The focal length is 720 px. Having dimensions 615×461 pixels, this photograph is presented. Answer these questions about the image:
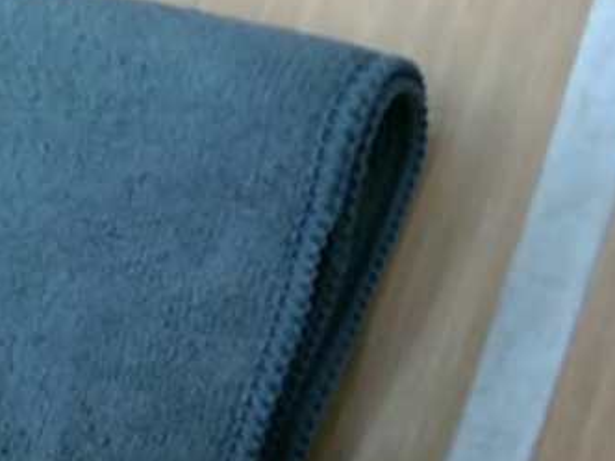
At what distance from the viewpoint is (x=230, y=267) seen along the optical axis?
0.12 meters

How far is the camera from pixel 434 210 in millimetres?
123

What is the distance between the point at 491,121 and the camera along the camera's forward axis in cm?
12.3

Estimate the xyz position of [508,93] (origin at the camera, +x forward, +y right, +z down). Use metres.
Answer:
(0.123, 0.032, -0.022)

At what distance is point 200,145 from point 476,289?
0.05 metres

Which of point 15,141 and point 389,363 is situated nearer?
point 389,363

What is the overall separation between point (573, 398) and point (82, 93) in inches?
4.01

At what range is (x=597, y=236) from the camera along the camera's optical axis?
0.11m

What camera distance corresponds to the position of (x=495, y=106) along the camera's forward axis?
0.12 meters

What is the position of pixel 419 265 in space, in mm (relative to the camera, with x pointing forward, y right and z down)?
(121, 18, 6)

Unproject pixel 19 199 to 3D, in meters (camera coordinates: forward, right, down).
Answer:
(0.143, -0.059, -0.007)

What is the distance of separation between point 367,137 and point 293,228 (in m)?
0.02

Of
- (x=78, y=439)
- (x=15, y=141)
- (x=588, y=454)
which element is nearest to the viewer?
(x=588, y=454)

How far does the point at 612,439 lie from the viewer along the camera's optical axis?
10.4 centimetres

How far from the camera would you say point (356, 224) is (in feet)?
0.39

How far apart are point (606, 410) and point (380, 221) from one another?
0.04 metres

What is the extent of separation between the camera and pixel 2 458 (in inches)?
5.13

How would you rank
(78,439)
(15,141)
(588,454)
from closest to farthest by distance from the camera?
(588,454) < (78,439) < (15,141)

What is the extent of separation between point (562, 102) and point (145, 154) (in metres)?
0.07

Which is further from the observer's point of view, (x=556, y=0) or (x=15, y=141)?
(x=15, y=141)

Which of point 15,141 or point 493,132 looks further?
point 15,141

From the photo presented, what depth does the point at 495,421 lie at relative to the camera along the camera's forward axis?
0.363 ft

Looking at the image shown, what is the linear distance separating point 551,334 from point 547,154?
28 mm
